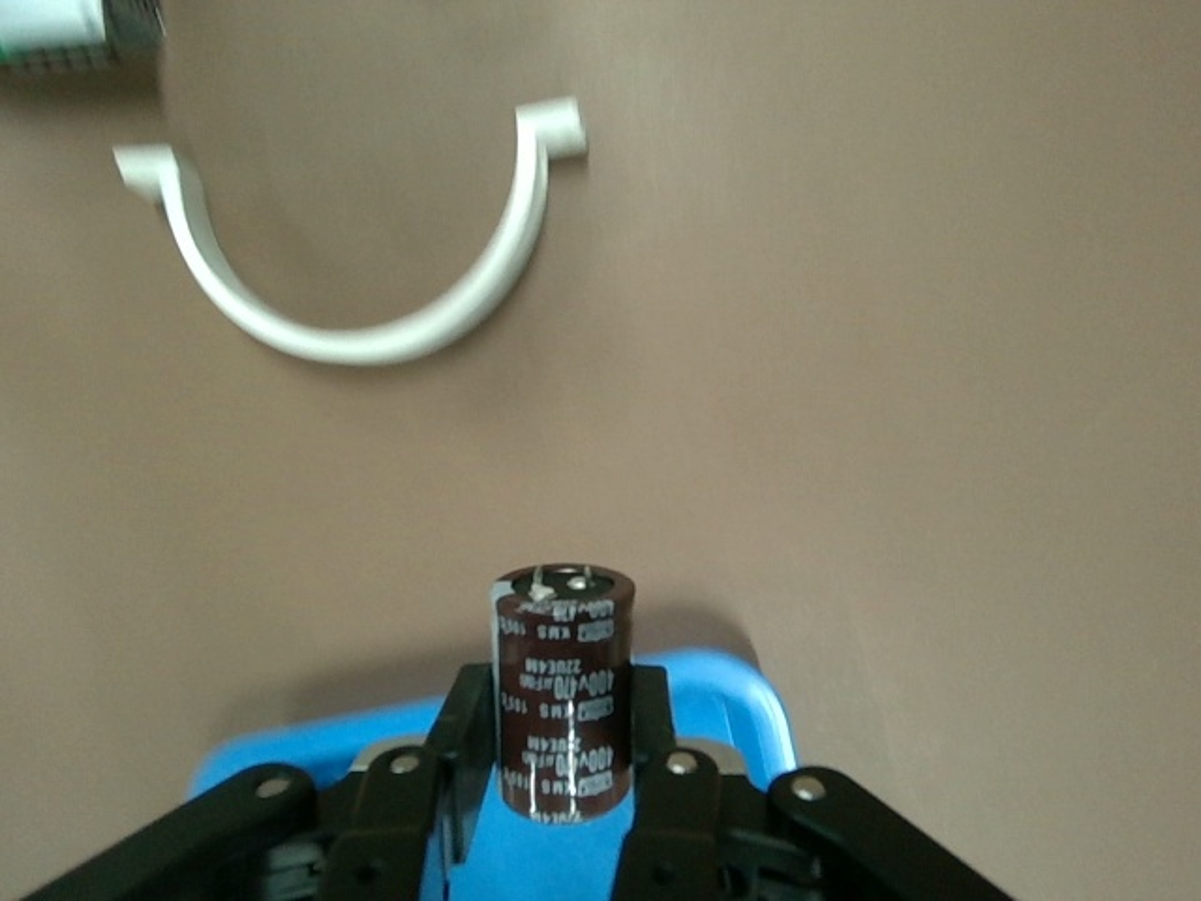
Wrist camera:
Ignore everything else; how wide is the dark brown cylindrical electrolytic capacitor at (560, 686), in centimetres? 2.6
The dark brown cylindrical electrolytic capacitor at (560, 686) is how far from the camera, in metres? 0.136
